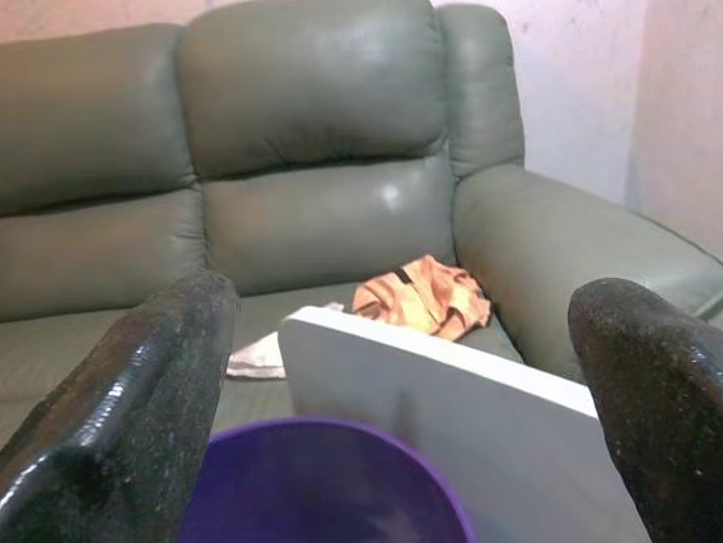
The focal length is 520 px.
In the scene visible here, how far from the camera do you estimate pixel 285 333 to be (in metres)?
0.523

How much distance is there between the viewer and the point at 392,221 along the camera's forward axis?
97.9cm

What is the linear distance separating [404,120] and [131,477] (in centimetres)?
97.7

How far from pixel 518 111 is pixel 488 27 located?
0.180 meters

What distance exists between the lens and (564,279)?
69.8 centimetres

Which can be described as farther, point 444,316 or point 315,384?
point 444,316

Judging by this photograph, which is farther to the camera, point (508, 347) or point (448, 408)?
point (508, 347)

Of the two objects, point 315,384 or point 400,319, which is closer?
point 315,384

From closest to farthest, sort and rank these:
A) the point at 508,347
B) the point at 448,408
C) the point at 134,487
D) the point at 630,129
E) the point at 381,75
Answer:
the point at 134,487 → the point at 448,408 → the point at 508,347 → the point at 381,75 → the point at 630,129

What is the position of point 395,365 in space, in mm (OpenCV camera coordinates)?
(29, 80, 442)

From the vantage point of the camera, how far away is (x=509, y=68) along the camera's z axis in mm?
1051

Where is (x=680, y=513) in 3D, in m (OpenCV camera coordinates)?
(0.042, 0.032, 0.068)

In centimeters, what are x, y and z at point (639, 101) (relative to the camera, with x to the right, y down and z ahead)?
(66.4, -40.6, 122.8)

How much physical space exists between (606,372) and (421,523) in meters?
0.352

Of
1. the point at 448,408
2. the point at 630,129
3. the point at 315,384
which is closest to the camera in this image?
the point at 448,408

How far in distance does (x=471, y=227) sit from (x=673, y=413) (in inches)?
34.97

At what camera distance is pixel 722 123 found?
96.2 centimetres

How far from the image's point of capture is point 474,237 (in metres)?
0.917

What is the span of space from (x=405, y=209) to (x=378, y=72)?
0.852 feet

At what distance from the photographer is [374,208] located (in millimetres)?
982

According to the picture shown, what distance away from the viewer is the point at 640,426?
0.076 metres

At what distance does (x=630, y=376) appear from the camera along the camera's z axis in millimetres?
77
